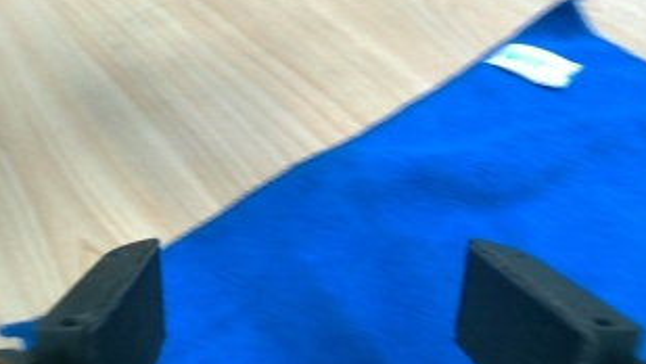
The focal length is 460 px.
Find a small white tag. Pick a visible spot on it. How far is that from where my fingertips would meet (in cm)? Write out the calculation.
Where the fingertips would meet: at (308, 264), depth ≈ 11.2 cm
Small white tag: at (548, 70), depth ≈ 21.8 cm
Ahead = object depth − fingertip depth = 21.8 − 11.2 = 10.6 cm
Right of the fingertips ≈ 12.5 cm
Down from the fingertips ≈ -8.8 cm
Straight-line distance = √(ahead² + right² + down²) = √(10.6² + 12.5² + (-8.8)²) = 18.6 cm
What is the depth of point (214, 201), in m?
0.194
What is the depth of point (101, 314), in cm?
6.9
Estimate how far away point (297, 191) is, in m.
0.190
